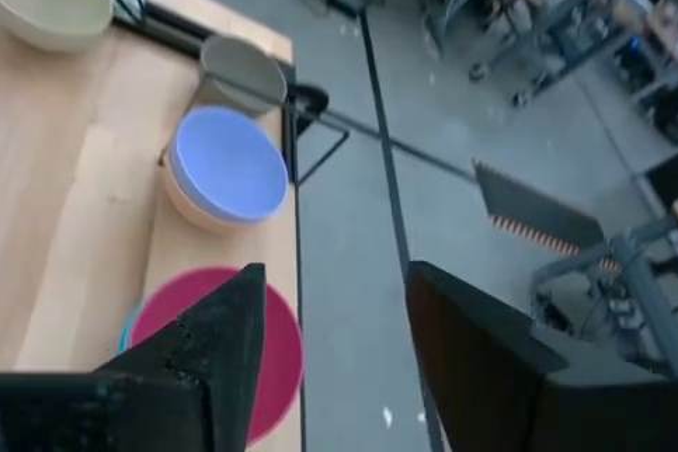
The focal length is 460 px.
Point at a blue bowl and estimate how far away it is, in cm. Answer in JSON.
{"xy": [228, 166], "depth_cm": 56.8}
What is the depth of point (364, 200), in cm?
218.3
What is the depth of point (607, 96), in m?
5.355
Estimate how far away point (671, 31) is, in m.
5.000
